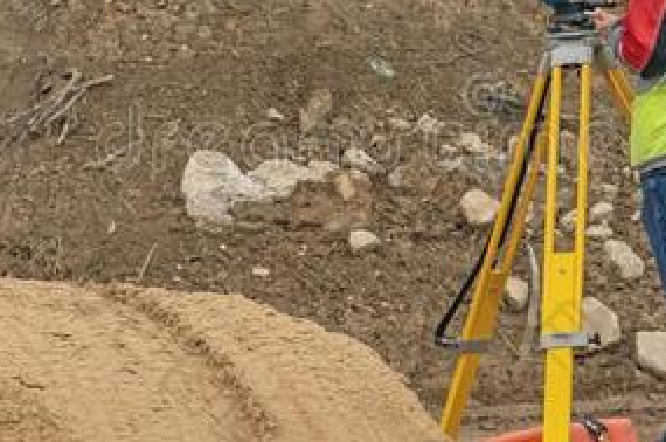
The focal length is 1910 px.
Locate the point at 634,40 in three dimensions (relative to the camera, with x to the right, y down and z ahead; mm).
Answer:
(879, -524, 5528)

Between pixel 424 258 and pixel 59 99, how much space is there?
2.79 meters

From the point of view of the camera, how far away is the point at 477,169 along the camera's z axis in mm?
10703

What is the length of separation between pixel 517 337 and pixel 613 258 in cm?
75

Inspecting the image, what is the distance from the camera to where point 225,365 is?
462 cm

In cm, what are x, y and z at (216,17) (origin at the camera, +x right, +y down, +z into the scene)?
(-74, -128, 1199)

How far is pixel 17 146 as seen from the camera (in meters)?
11.5

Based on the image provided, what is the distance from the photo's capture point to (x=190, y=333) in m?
4.79

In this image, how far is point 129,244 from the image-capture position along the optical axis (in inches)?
412

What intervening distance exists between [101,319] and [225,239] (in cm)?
555

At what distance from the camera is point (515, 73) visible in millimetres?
11608

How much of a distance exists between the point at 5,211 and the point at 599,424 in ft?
17.1

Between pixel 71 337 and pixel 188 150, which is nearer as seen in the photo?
pixel 71 337

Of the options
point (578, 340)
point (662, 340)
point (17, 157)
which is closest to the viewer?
point (578, 340)

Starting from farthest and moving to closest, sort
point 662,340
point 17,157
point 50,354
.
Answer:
point 17,157
point 662,340
point 50,354

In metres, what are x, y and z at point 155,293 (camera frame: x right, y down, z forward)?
(-0.47, 0.19, 5.10)

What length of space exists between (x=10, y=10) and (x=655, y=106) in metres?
7.69

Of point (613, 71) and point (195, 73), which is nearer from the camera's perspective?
point (613, 71)

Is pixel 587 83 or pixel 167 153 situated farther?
pixel 167 153

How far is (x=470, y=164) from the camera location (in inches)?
423

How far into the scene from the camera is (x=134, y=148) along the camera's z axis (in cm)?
1115

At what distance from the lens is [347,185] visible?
10.4 metres

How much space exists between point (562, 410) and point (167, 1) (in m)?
7.20
